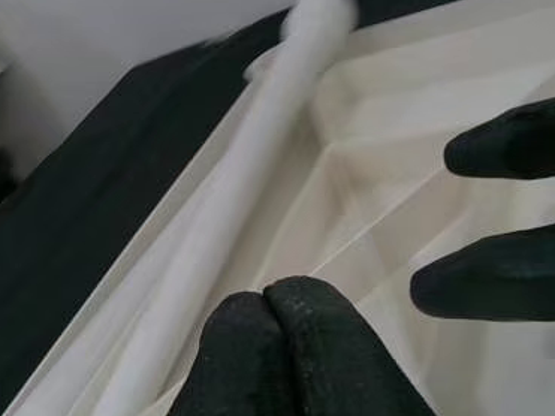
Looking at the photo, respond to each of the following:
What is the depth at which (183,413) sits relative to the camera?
68mm

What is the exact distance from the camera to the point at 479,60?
0.454 meters

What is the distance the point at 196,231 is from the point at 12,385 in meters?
0.169

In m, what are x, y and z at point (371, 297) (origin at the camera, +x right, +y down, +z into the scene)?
(0.045, 0.043, 0.299)

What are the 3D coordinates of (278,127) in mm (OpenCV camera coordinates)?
(0, -57, 438)

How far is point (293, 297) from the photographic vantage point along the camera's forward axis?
0.085 metres

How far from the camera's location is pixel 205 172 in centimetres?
46.0

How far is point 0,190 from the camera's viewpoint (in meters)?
0.972

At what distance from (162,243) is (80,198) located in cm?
24.7

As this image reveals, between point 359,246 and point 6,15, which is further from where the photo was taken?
point 6,15

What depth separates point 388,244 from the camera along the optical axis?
32.2 cm

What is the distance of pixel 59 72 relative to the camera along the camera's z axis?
95.6 centimetres

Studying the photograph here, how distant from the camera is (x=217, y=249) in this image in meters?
0.376

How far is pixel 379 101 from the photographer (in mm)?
487

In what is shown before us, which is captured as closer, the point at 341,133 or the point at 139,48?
the point at 341,133

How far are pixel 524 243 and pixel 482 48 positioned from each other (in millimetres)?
326

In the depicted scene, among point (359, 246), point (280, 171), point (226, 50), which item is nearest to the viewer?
point (359, 246)

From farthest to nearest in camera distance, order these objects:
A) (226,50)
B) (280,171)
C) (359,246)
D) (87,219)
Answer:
1. (226,50)
2. (87,219)
3. (280,171)
4. (359,246)

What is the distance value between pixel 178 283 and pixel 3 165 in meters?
0.753

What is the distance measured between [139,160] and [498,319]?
19.26 inches

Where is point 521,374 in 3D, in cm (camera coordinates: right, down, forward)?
(9.9, 6.8, 25.1)

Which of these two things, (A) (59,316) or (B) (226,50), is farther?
(B) (226,50)

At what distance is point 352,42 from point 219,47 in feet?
1.021
